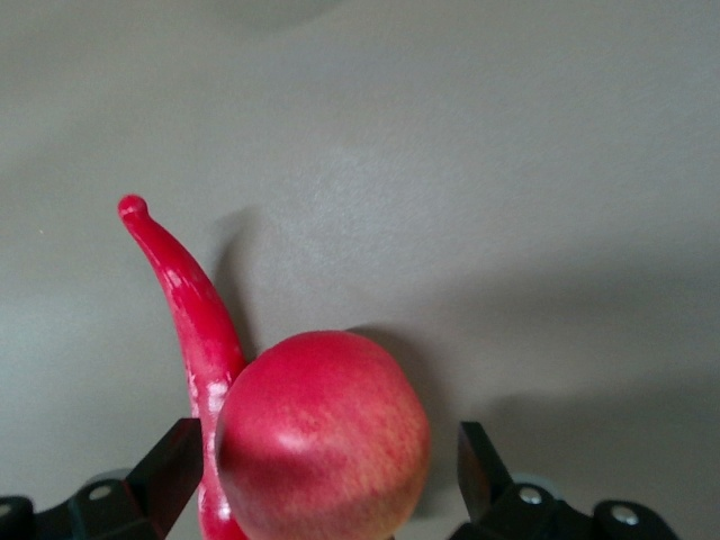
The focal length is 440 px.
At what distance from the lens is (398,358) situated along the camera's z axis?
19.2cm

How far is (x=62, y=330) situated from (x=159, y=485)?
0.164 metres

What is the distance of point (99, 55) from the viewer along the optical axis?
22.6 centimetres

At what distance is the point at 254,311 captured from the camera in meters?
0.208

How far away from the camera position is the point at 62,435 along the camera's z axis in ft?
0.786

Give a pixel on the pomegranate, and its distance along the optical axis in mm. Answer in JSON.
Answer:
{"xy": [325, 433], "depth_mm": 127}

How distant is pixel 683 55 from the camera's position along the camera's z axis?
0.161 m

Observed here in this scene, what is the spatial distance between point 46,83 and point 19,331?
0.454ft

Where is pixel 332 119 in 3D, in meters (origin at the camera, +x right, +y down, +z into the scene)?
(-0.014, -0.069, 0.196)

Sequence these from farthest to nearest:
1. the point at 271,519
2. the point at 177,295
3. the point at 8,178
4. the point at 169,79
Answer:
the point at 8,178
the point at 169,79
the point at 177,295
the point at 271,519

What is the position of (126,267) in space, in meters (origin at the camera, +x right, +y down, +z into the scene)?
(-0.123, -0.002, 0.226)

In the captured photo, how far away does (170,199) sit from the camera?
21.8 cm

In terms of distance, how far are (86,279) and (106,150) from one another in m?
0.070

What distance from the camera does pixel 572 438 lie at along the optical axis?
17.5cm

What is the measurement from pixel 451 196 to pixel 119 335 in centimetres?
18.4

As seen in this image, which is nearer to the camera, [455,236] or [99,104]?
[455,236]

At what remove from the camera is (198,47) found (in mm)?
212

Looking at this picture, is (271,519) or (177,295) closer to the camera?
(271,519)
